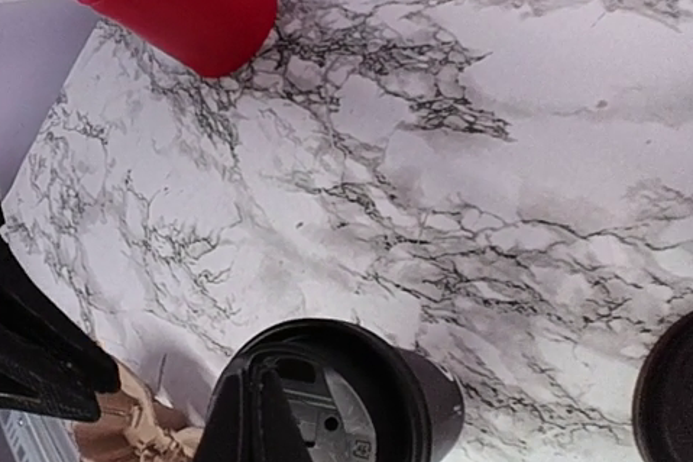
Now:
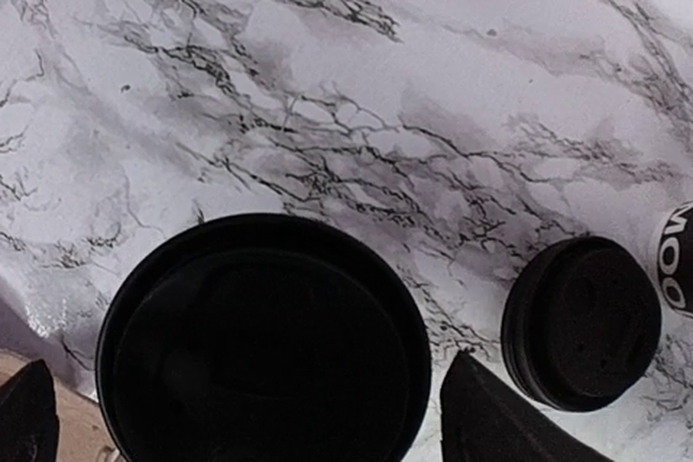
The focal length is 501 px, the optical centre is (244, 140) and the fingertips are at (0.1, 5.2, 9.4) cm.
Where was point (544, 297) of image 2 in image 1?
[658, 379]
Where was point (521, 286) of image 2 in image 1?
[645, 366]
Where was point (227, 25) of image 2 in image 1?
[370, 160]
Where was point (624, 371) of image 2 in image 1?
out of view
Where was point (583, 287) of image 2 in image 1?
out of view
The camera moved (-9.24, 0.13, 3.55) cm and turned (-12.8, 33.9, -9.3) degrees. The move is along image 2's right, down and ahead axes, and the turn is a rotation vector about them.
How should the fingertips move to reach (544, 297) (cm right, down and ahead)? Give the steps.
In image 1: (658, 379)
Lens distortion: too large to triangulate
Depth by eye ≈ 19.3 cm
Right of the camera ≈ 13.8 cm
Down from the camera ≈ 7.2 cm
Offset = (right, down, depth) − fingertips = (13.8, 7.2, 19.3) − (0.1, 5.2, 9.4) = (13.7, 2.0, 9.9) cm
Would closing now pinch that exact spot? no
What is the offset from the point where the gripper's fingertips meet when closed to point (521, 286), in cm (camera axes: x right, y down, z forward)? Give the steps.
In image 1: (645, 366)
Lens distortion: too large to triangulate
Depth by eye ≈ 21.1 cm
Right of the camera ≈ 13.5 cm
Down from the camera ≈ 7.1 cm
Offset = (right, down, depth) − fingertips = (13.5, 7.1, 21.1) − (0.1, 5.2, 9.4) = (13.4, 1.9, 11.7) cm
Would closing now pinch that exact spot? no
